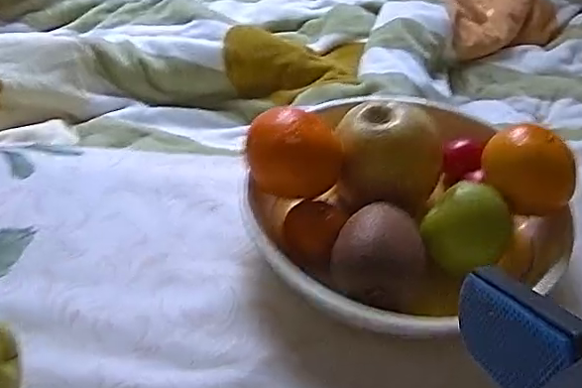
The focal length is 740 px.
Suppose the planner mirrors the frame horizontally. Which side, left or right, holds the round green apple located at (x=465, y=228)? Left
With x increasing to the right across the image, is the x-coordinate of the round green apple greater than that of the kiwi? Yes
